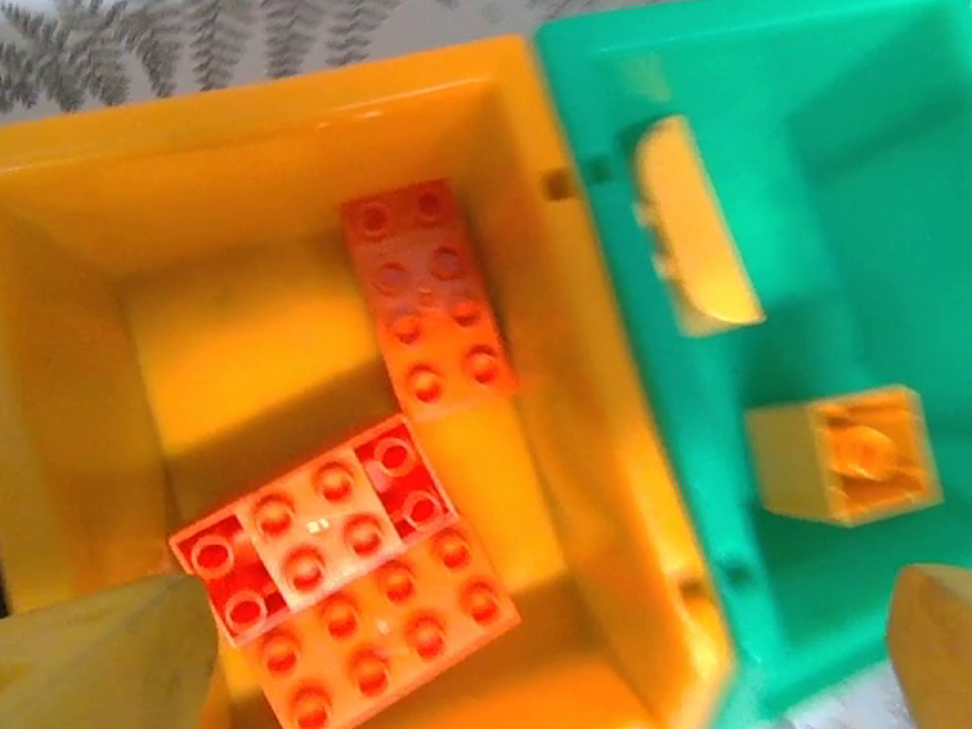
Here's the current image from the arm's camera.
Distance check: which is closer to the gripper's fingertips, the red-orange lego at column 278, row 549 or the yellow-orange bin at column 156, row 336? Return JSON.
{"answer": "red-orange lego"}

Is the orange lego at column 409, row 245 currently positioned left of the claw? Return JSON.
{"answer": true}

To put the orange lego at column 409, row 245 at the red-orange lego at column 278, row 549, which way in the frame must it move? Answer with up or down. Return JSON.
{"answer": "down"}

